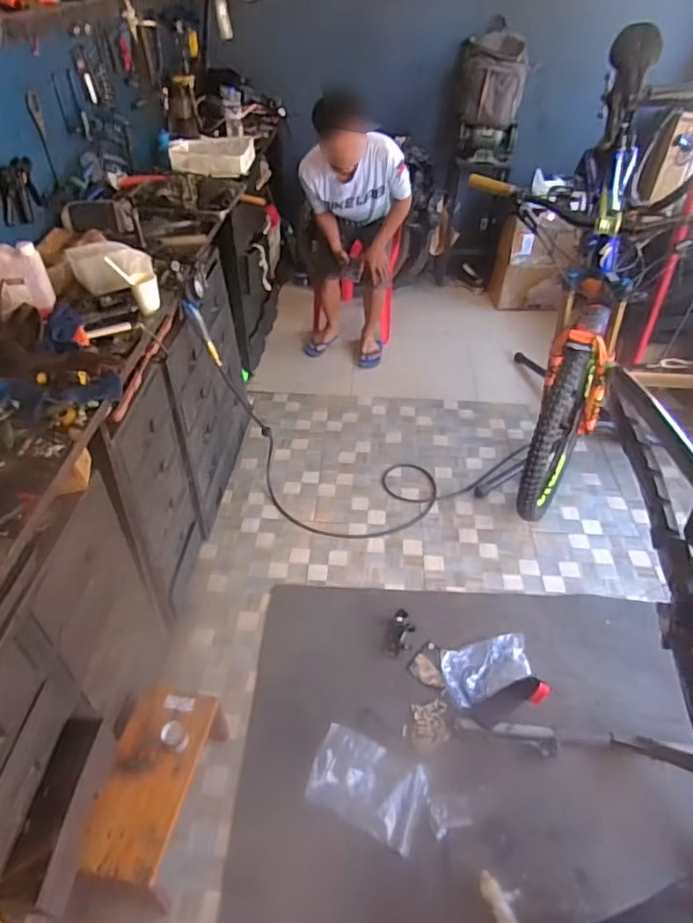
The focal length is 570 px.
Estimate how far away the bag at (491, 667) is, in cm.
172.4
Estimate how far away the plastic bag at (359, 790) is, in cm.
147.7
